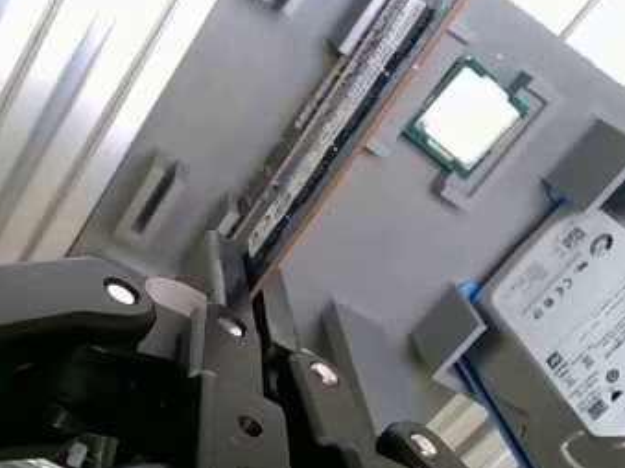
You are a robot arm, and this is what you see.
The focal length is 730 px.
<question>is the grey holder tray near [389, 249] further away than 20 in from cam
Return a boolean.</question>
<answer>False</answer>
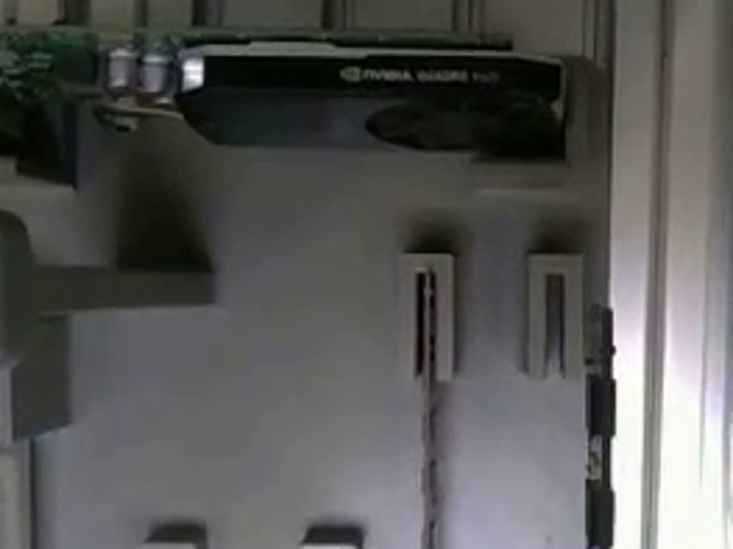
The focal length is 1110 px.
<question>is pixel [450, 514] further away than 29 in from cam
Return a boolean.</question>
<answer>False</answer>
